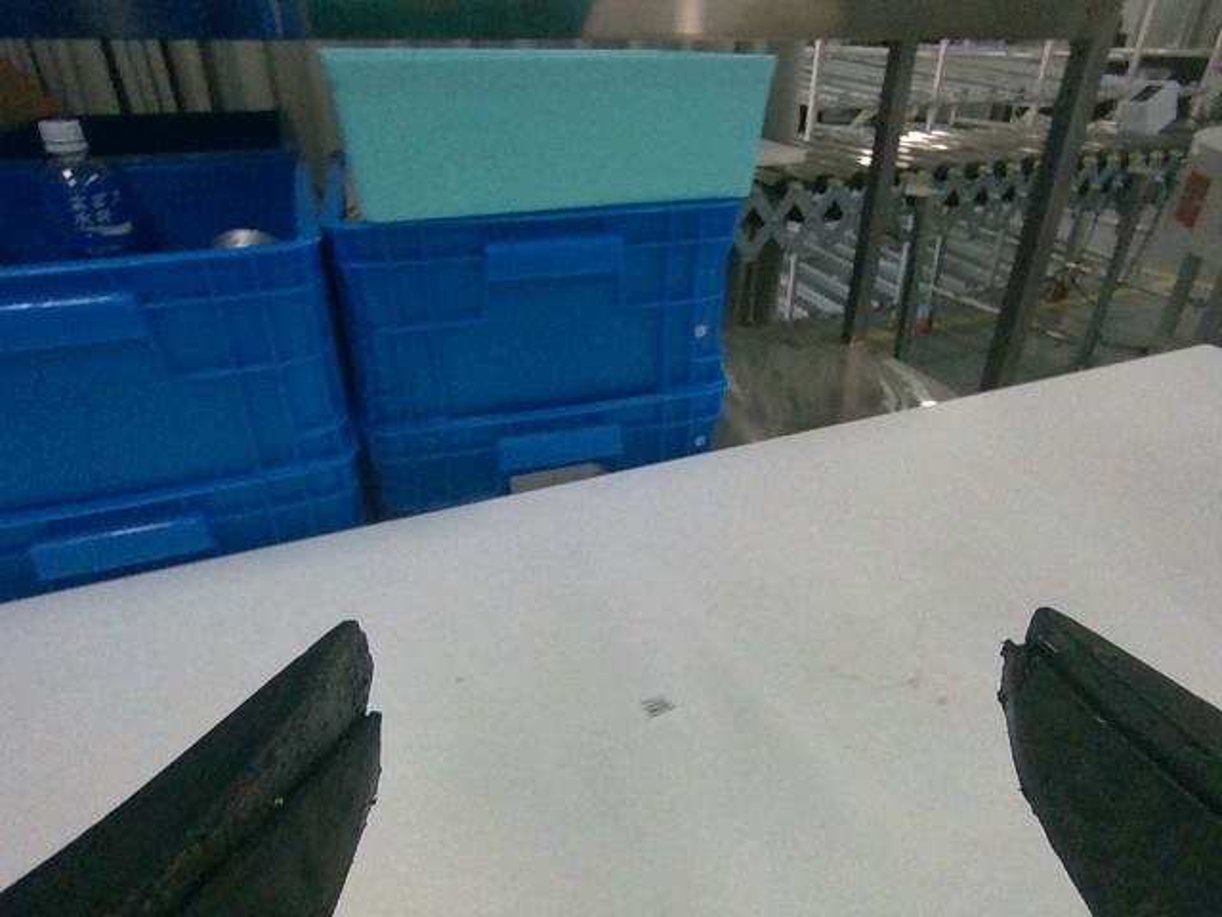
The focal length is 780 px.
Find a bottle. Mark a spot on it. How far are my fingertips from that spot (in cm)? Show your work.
Where the fingertips would meet: at (694, 650), depth: about 10.0 cm
Bottle: at (75, 180), depth: about 68.7 cm
Ahead = object depth - fingertip depth = 68.7 - 10.0 = 58.7 cm
Right of the fingertips: about -50.0 cm
Down from the fingertips: about -28.6 cm
Total distance = sqrt(ahead^2 + right^2 + down^2) = sqrt(58.7^2 + (-50.0)^2 + (-28.6)^2) = 82.2 cm
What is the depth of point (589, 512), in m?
0.590
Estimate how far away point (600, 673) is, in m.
0.441
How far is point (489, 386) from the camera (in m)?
0.609
